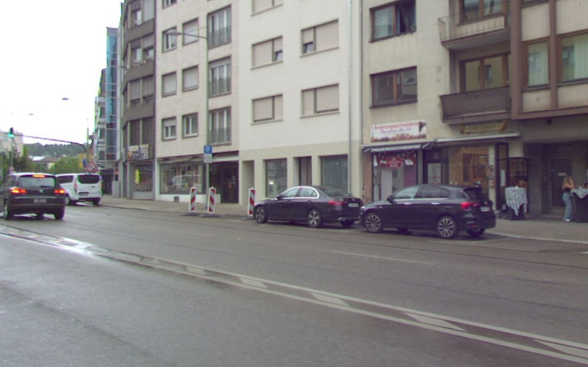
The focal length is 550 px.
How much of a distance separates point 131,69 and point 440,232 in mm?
33128

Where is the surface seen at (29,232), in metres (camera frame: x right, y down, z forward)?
(-7.22, 1.31, 16.25)

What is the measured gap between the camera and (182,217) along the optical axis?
26.1 metres

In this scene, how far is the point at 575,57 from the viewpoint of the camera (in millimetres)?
16976

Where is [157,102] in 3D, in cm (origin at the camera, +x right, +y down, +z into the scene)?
(-916, -539, 3852)

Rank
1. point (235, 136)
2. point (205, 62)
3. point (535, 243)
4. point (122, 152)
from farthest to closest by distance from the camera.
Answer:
point (122, 152)
point (205, 62)
point (235, 136)
point (535, 243)

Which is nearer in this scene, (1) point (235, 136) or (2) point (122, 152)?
(1) point (235, 136)

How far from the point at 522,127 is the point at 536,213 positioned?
351 cm

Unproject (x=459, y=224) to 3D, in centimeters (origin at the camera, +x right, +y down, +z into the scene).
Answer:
(445, 109, 1426)

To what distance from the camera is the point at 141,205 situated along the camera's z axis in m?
38.4

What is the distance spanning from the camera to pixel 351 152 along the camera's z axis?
80.2 feet

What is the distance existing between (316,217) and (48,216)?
947 centimetres

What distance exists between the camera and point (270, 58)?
95.6ft

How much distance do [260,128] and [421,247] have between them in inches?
692

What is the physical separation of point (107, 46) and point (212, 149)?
32418mm

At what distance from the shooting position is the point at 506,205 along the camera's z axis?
1949cm

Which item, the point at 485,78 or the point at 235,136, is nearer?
the point at 485,78

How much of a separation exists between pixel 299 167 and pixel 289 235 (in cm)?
1172

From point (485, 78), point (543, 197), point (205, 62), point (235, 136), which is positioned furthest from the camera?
point (205, 62)

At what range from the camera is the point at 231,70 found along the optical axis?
3189cm

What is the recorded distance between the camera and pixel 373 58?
2362cm

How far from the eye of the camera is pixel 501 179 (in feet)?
63.3

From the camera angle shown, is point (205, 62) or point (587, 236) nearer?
point (587, 236)
